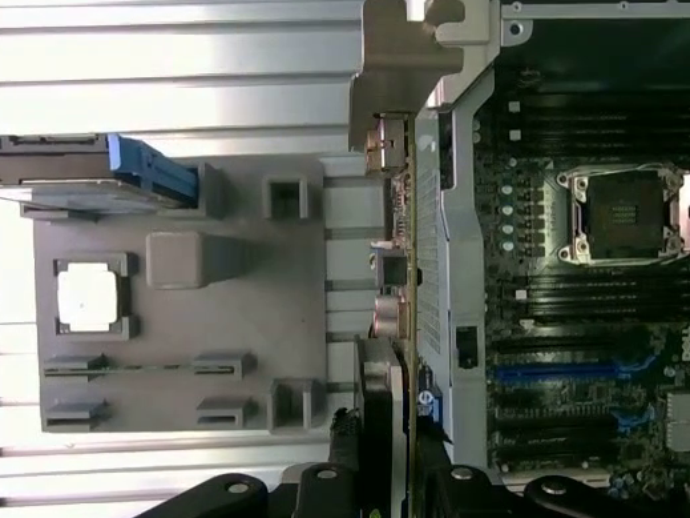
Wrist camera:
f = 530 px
Tell me if the green motherboard seen at x=630, y=390 is nearer to the camera than 20 inches. Yes
Of the spot at pixel x=374, y=404 and the spot at pixel x=116, y=380, which one is farther from the camera? It would be the spot at pixel x=116, y=380.
Work out how far the spot at pixel x=388, y=65 is from the camera's viewpoint. Use inches. Approximately 4.8 inches.
How far is the spot at pixel x=91, y=5 from where the picture was taken, in inches? Estimated at 16.1 inches.
What distance is there between the spot at pixel x=360, y=312 and the green motherboard seen at x=630, y=390, in inches? Estimated: 8.5 inches.
Distance between the spot at pixel x=254, y=143 and the spot at pixel x=374, y=404 please
Use inches. Close to 12.1 inches.
